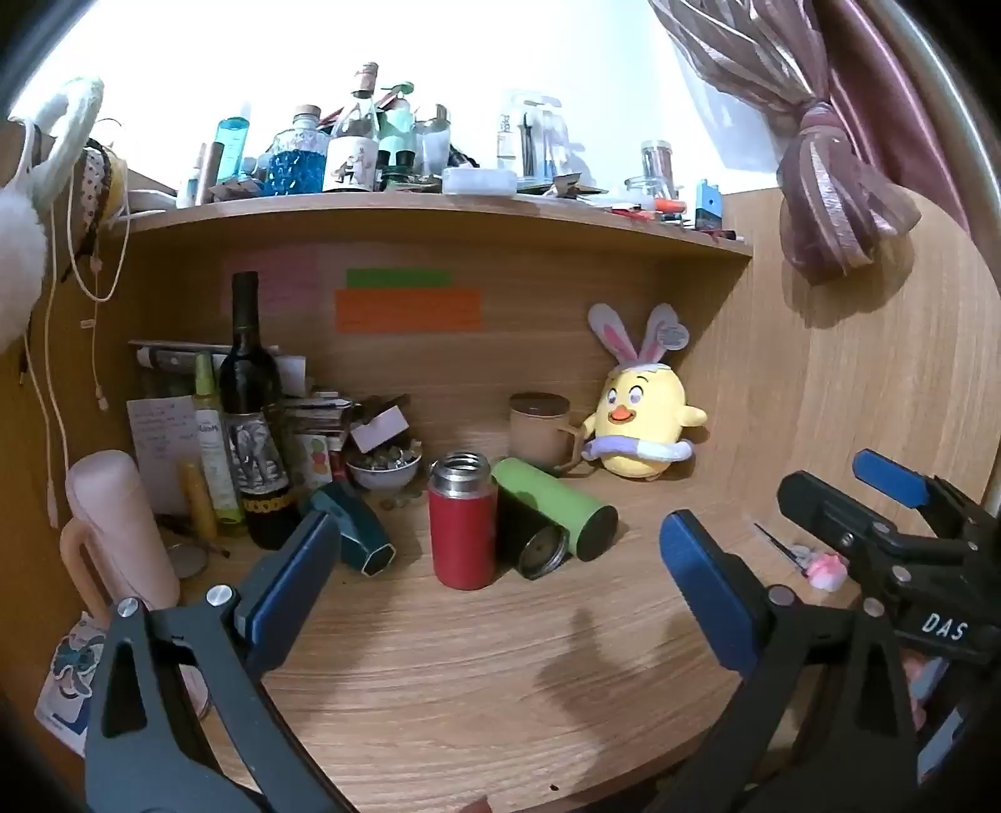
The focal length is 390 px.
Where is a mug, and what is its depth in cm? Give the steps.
Location: (543, 438)
Endpoints: (510, 431), (582, 432)
Apparent size = √((582 - 510)² + (432 - 431)²) = 72 px
Actual size ≈ 10.4 cm
Depth = focal length × actual size / apparent size = 390 × 10.4 / 72 = 56.3 cm
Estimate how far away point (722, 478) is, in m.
0.500
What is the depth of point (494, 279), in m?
0.549
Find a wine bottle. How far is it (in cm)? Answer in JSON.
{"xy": [248, 374], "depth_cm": 31.3}
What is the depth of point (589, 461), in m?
0.587
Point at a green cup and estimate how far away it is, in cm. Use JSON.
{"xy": [589, 520], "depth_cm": 36.4}
